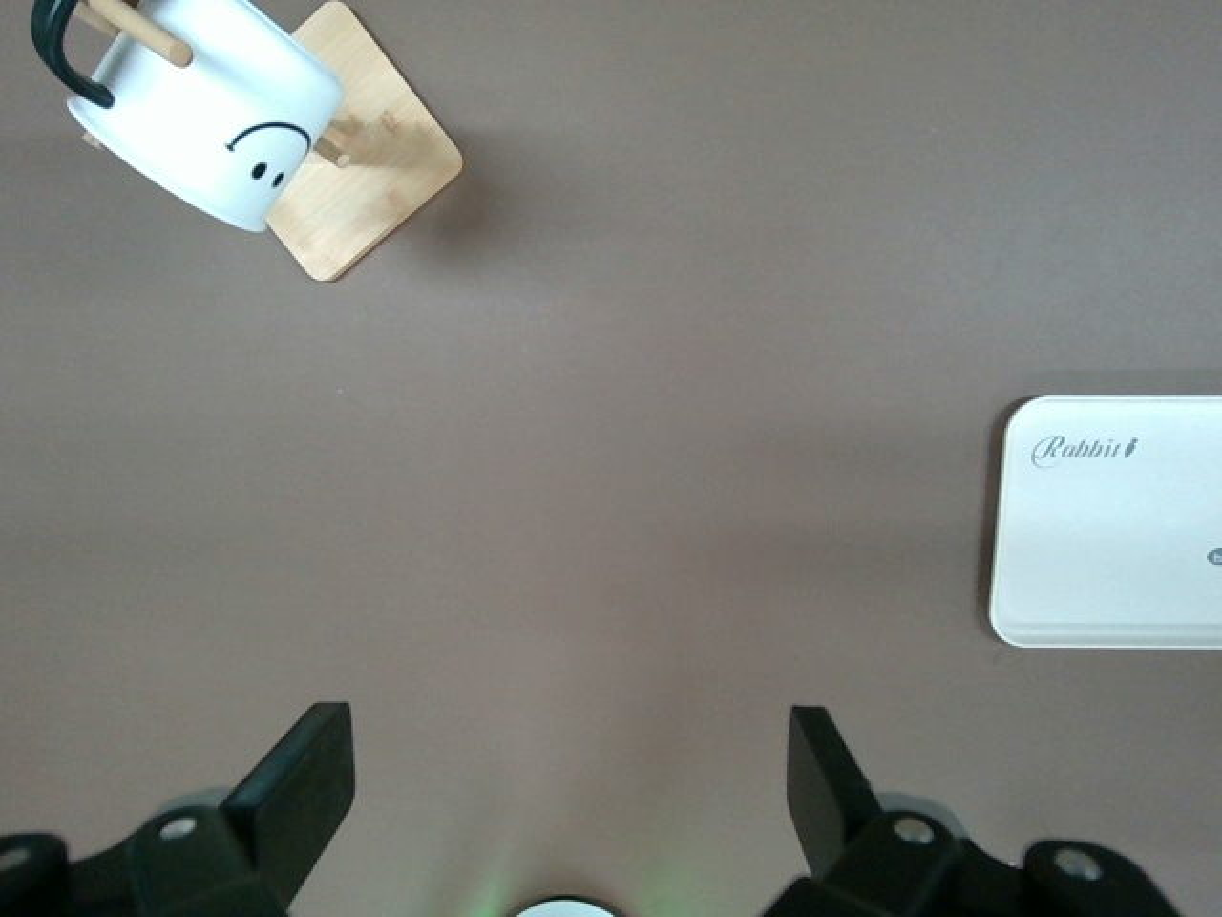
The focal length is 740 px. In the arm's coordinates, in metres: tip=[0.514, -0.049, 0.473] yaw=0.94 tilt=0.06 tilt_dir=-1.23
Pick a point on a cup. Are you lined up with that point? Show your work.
Cup: at (222, 128)
Going straight down, the gripper lands at: (623, 464)
Gap right in the picture ≈ -0.166 m
Gap up in the picture ≈ 0.191 m
Picture right, in the arm's axes = (cos(yaw), sin(yaw)) = (cos(0.94), sin(0.94)) = (0.590, 0.808)
Picture up, in the arm's axes = (-sin(yaw), cos(yaw)) = (-0.808, 0.590)
Move = gap right × picture right + gap up × picture up = -0.166 × (0.590, 0.808) + 0.191 × (-0.808, 0.590) = (-0.252, -0.021) m
Goal = tip + move = (0.514, -0.049) + (-0.252, -0.021) = (0.262, -0.070) m
Length of the move = √((-0.252)² + (-0.021)²) = 0.253 m
Lined up (within 0.02 m)? 0.253 ≥ 0.02, so no
